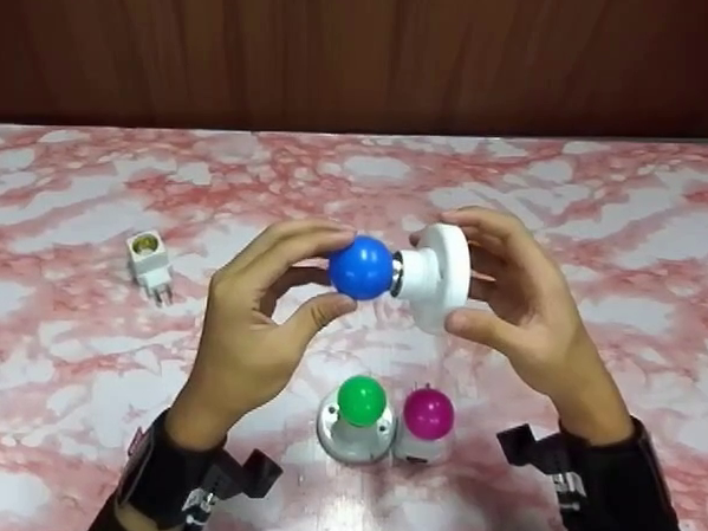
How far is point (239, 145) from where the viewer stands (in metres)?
0.832

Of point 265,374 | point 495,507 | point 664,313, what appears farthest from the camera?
point 664,313

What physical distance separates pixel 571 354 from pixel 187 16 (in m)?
0.579

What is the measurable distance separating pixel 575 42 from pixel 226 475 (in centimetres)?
66.8

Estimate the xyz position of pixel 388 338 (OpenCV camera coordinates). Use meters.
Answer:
(0.035, 0.077, 0.687)

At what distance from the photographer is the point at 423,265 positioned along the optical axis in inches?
16.50

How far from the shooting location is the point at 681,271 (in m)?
0.772

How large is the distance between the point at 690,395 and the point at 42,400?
0.654 metres

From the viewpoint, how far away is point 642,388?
2.234 ft

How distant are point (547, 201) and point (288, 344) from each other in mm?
521

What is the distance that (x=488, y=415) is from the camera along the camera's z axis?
64.6cm

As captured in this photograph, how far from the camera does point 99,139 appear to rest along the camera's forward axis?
32.07 inches

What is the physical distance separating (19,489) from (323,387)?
0.978 feet

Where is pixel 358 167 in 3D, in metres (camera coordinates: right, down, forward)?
(0.005, -0.130, 0.824)

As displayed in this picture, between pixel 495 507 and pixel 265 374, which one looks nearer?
pixel 265 374

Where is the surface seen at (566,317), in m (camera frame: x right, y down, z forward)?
(0.136, 0.032, 0.426)

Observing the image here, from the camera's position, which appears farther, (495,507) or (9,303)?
(9,303)

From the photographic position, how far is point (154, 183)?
30.55 inches

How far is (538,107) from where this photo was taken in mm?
871

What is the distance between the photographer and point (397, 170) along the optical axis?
0.826 metres

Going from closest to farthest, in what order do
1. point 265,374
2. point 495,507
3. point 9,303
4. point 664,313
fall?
point 265,374 → point 495,507 → point 9,303 → point 664,313

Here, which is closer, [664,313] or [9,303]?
[9,303]

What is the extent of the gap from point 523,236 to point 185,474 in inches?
10.60
